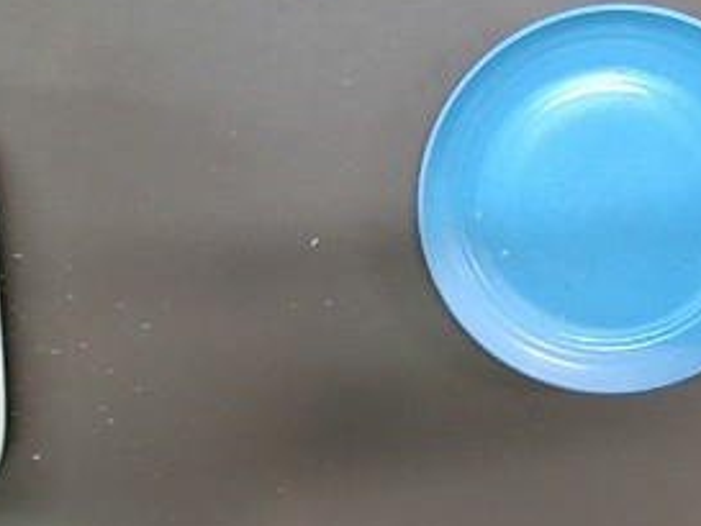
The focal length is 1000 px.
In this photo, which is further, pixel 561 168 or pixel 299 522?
pixel 299 522

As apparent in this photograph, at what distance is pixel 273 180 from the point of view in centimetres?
52.7

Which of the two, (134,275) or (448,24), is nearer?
(448,24)

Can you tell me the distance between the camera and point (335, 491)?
1.838 feet

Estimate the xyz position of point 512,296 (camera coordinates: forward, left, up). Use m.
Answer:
(0.518, -0.086, -0.018)

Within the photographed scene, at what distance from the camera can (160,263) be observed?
0.543 meters

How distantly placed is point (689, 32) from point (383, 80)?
0.154 meters

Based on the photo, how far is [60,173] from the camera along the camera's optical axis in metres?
0.538

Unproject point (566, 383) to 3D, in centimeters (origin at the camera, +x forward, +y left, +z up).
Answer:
(51.2, -11.3, -6.3)

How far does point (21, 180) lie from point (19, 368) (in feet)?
0.337

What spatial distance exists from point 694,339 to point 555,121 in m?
0.136

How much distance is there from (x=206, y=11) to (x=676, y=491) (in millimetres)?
361

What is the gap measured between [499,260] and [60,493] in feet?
0.913

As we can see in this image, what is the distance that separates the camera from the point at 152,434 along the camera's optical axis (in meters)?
0.564

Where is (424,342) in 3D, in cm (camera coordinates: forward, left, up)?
(53.7, -4.1, -4.3)

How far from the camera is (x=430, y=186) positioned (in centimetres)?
50.3

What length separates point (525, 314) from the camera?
20.41 inches

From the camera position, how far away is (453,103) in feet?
1.608

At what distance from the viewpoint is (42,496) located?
0.578 meters

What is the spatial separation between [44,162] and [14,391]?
0.419 ft
